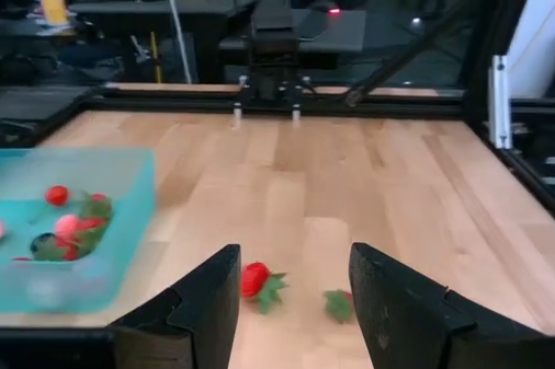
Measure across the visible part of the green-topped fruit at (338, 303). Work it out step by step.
True span ≈ 2.9 cm
Edges: (338, 289), (340, 323)
Apparent span = √((340 - 338)² + (323 - 289)²) = 34 px
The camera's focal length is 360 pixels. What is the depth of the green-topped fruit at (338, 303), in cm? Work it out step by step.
Distance = focal length × true span / apparent span = 360 × 2.9 / 34 = 30.7 cm
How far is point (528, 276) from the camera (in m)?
0.327
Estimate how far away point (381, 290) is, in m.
0.083
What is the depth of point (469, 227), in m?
0.389
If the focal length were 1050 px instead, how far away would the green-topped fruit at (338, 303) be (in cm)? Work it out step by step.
Distance = focal length × true span / apparent span = 1050 × 2.9 / 34 = 89.6 cm
